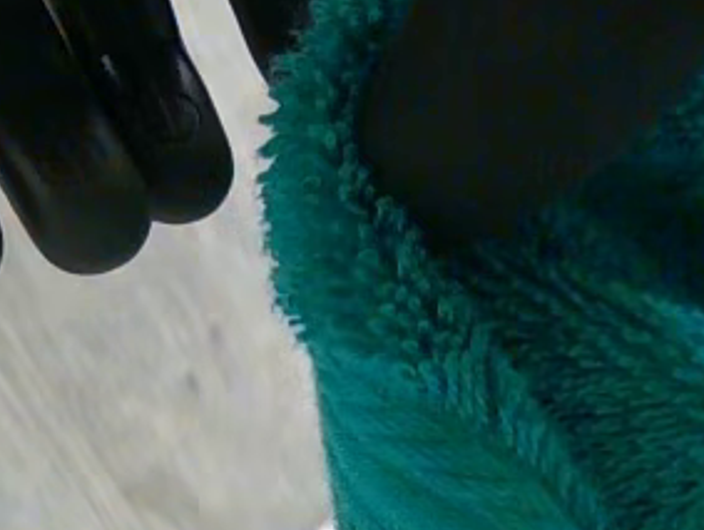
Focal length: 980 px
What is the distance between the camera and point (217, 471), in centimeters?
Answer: Somewhere near 70.6 centimetres.
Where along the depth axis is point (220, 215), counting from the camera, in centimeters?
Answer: 73.7 centimetres or so.
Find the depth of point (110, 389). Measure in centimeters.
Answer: Approximately 67.4 centimetres.
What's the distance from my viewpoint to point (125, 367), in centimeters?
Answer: Maybe 68.2 centimetres.
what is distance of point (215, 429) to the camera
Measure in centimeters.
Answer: That's 71.0 centimetres.
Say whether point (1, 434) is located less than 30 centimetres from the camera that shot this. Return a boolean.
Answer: false
